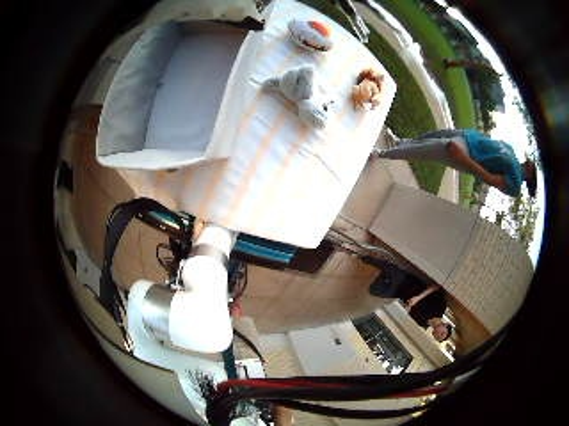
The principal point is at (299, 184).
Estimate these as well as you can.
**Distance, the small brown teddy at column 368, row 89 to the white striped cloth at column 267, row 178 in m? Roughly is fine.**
About 0.35 meters.

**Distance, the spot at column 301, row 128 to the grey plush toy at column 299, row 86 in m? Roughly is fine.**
About 0.10 meters.

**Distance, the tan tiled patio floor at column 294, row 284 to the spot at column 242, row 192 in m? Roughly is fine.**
About 1.77 meters.

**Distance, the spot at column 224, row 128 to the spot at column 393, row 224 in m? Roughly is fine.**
About 1.87 meters.

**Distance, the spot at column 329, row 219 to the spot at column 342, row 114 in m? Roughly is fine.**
About 0.31 meters.

